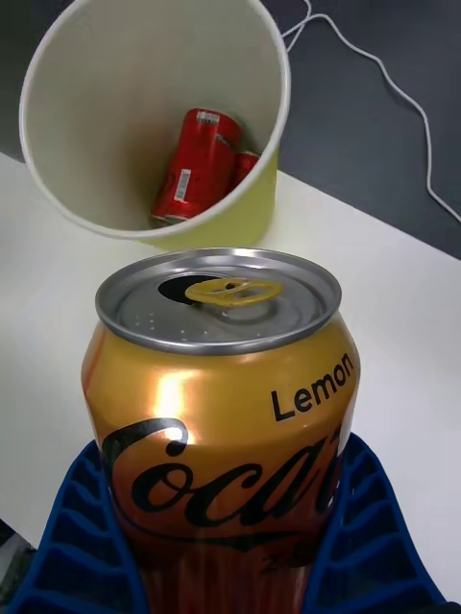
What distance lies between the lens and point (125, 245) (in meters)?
0.530

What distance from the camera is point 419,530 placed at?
16.61 inches

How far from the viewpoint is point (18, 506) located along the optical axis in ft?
1.679

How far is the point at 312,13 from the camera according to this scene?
3.999 ft

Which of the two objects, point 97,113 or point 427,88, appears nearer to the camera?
point 97,113

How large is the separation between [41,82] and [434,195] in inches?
43.43

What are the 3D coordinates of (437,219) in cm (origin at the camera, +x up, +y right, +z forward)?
(26.7, 62.0, 110.0)

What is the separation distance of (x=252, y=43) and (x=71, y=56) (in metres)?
0.149

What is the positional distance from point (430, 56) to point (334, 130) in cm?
34.9

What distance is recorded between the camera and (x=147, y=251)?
0.521m

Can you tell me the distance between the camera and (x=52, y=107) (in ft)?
1.026

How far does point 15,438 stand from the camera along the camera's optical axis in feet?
1.722

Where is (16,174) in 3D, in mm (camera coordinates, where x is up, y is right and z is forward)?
(212, -326, 581)

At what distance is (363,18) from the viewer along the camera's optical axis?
3.864 ft

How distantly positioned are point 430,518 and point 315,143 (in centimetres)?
108.7

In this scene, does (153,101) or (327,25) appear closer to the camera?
(153,101)

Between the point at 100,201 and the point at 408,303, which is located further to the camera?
the point at 408,303

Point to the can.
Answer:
(221, 403)
